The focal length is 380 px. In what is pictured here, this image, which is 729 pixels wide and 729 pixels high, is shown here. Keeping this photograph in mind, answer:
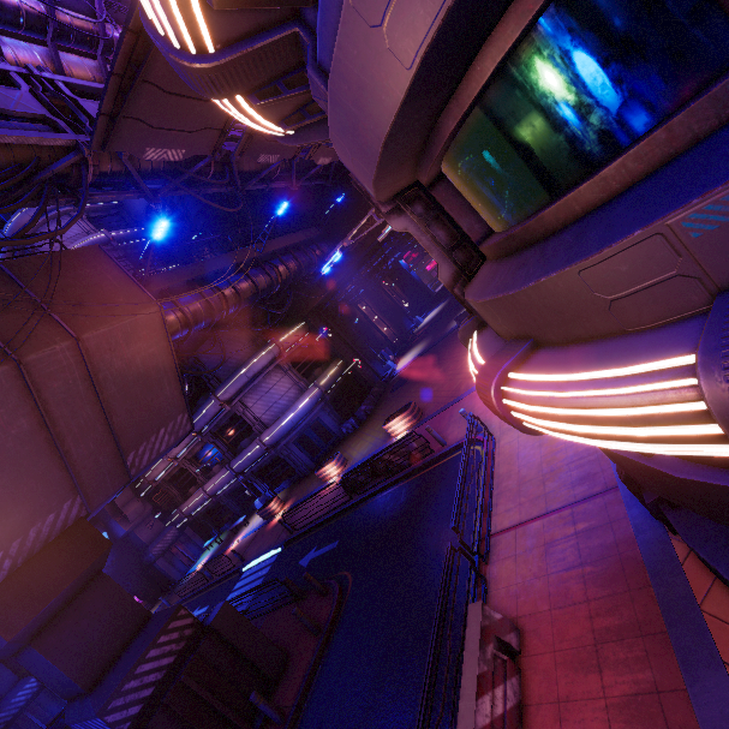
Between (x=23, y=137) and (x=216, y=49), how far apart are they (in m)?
8.26

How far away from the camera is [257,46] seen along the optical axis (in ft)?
11.2

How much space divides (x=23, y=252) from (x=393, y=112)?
4319 centimetres

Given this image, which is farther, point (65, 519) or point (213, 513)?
point (213, 513)

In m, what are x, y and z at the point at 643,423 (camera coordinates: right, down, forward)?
(1.73, 0.37, 2.38)

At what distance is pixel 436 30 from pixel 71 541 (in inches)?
538

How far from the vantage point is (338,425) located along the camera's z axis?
30.4 m

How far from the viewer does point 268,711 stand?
9.88 meters

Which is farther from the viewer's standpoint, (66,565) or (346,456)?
(346,456)

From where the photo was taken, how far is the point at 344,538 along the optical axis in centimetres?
1627

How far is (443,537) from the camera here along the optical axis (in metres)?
11.2

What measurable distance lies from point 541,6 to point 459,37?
1.61 ft

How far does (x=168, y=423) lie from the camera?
13.7 metres

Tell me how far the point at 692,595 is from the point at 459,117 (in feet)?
23.0

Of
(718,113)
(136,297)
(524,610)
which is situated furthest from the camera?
(136,297)

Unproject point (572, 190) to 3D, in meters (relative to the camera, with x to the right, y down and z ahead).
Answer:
(1.59, -1.33, 2.91)

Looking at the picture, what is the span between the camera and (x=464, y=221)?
4991 mm

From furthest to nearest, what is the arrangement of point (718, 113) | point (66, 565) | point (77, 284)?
point (77, 284) → point (66, 565) → point (718, 113)

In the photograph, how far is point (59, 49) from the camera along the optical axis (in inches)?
471

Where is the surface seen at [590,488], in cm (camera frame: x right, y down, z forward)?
(489, 268, 833)

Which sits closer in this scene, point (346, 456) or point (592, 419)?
point (592, 419)

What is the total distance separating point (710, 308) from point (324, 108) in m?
3.67

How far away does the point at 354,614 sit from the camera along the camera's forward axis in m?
11.6
